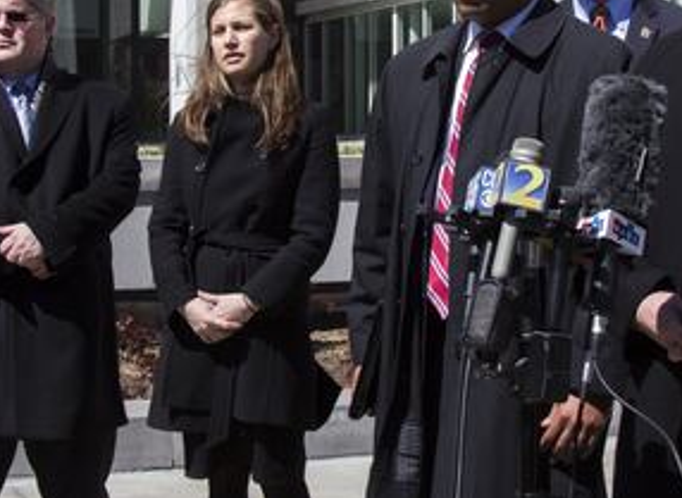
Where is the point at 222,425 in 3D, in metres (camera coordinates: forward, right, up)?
(5.03, -0.36, -0.54)

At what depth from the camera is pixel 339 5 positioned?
96.5 ft

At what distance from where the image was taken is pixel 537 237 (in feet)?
10.0

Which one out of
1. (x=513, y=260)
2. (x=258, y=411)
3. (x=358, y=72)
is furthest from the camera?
(x=358, y=72)

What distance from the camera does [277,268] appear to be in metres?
5.04

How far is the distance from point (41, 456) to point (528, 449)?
2476 mm

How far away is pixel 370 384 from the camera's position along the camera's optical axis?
421cm

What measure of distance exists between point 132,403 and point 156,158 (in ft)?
16.2

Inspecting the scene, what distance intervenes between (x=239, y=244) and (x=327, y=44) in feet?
83.7

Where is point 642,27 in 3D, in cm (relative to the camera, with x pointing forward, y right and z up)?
(512, 94, 69)

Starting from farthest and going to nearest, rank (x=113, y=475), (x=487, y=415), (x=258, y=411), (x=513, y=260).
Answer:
(x=113, y=475), (x=258, y=411), (x=487, y=415), (x=513, y=260)

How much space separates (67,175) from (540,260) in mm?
2468

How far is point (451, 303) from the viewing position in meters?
3.91

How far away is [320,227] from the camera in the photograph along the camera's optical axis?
16.9ft

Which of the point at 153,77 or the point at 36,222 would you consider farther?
the point at 153,77

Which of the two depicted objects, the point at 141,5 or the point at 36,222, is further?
the point at 141,5

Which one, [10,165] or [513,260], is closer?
[513,260]

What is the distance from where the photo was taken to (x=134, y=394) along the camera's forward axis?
345 inches

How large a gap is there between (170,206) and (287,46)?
2.09 ft

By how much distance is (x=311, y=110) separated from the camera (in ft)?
17.3

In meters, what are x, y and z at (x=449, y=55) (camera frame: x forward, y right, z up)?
(4.20, 0.28, 0.50)

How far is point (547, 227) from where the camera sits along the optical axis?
3040 mm

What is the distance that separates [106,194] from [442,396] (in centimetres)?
162
